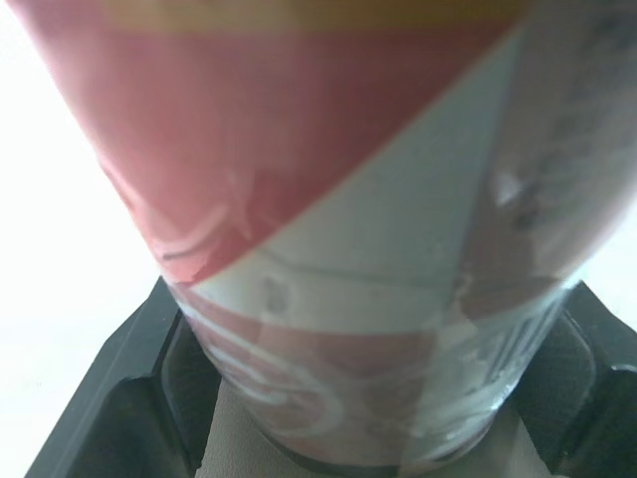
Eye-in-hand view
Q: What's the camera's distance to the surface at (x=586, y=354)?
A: 58 mm.
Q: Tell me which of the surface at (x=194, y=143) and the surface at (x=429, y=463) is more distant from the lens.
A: The surface at (x=429, y=463).
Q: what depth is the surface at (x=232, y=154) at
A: 42 mm.
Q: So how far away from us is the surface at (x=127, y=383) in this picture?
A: 56 mm.
